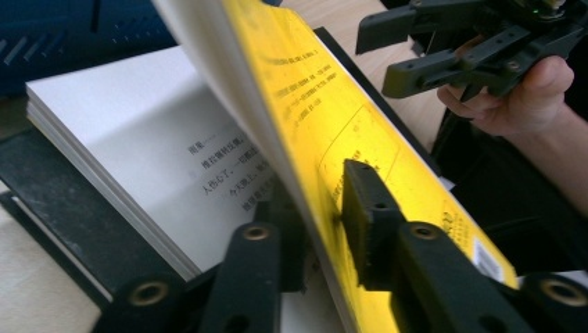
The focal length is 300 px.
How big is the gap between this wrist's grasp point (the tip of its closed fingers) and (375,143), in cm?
7.2

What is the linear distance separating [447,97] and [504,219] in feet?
0.924

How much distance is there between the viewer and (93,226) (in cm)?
8.6

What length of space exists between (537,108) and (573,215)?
20.4cm

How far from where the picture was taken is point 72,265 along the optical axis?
0.355ft

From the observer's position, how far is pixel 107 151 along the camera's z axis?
9.5 cm

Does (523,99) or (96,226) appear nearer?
(96,226)

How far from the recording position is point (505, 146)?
1.105 feet

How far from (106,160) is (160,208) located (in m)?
0.022

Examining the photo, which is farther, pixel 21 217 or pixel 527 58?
pixel 527 58

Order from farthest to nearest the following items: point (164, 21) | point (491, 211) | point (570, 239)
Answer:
1. point (491, 211)
2. point (570, 239)
3. point (164, 21)

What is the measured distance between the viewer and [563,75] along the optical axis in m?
0.182

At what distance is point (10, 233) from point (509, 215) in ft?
1.625

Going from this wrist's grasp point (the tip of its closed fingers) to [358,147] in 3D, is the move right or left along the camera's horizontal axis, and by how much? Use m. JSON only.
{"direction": "right", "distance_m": 0.025}

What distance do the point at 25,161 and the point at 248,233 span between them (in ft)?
0.228

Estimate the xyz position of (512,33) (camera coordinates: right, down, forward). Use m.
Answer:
(0.127, -0.077, 0.174)

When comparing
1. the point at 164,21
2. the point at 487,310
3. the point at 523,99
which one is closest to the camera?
the point at 487,310

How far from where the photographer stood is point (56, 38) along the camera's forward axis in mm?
120

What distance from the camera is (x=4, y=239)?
10.2 centimetres

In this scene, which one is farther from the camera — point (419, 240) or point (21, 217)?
point (21, 217)

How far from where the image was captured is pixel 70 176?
0.088 metres

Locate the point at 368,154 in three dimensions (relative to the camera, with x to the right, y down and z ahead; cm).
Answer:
(4.0, -0.7, 16.4)

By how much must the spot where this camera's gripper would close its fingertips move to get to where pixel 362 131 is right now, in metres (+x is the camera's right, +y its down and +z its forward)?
(0.029, -0.027, 0.055)

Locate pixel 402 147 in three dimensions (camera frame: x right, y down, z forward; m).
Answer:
(0.068, -0.012, 0.188)

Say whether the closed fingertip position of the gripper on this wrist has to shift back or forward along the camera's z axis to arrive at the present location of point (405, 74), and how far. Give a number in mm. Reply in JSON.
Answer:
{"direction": "forward", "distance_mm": 56}

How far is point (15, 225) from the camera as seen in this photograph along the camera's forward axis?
0.345 ft

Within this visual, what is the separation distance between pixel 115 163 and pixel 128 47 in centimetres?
9.2
